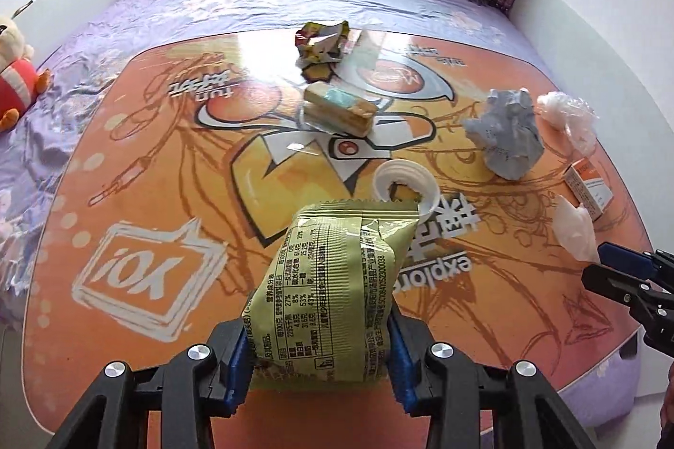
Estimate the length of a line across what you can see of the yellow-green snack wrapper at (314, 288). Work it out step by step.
Real span ≈ 4.1 cm
Endpoints: (264, 277), (390, 305)
Apparent span = √((390 − 264)² + (305 − 277)²) = 129 px
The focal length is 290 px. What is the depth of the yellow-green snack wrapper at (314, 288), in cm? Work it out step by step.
Depth = focal length × real span / apparent span = 290 × 4.1 / 129 = 9.2 cm
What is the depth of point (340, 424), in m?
0.105
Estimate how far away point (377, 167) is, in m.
0.159
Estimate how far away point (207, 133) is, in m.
0.184
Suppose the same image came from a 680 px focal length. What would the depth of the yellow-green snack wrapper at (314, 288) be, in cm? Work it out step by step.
Depth = focal length × real span / apparent span = 680 × 4.1 / 129 = 21.6 cm
